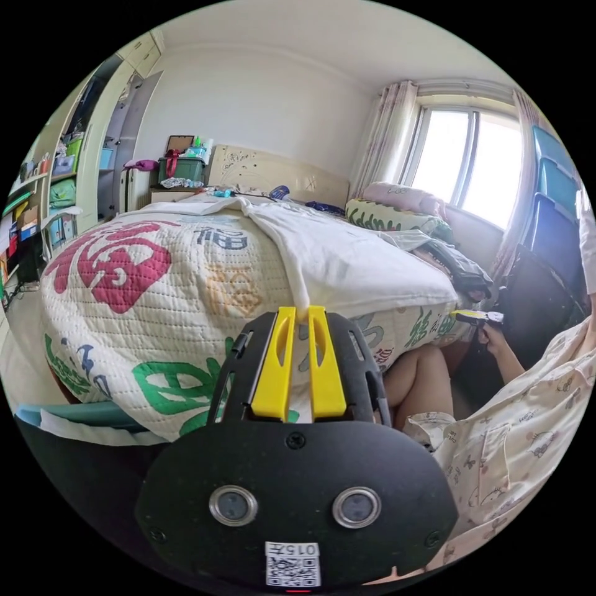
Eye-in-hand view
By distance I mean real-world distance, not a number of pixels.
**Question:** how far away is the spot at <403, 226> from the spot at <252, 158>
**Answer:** 236.7 centimetres

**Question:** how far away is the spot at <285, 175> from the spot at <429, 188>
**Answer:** 225.0 centimetres

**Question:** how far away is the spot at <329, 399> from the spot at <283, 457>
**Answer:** 3.1 centimetres

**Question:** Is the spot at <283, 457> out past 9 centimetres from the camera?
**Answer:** no

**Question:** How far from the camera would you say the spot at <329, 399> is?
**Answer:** 6.5 centimetres

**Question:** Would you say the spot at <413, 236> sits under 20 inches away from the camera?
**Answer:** no

